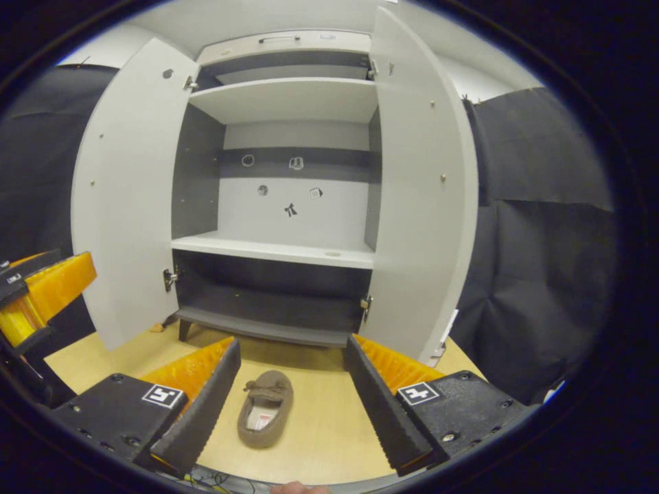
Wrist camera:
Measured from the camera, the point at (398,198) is 30.0 cm away.
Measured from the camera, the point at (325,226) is 68.3 cm away.
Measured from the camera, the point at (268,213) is 67.7 cm away.
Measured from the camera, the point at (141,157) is 27.0 cm away.
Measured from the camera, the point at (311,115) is 56.5 cm away.
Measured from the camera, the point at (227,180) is 65.0 cm away.
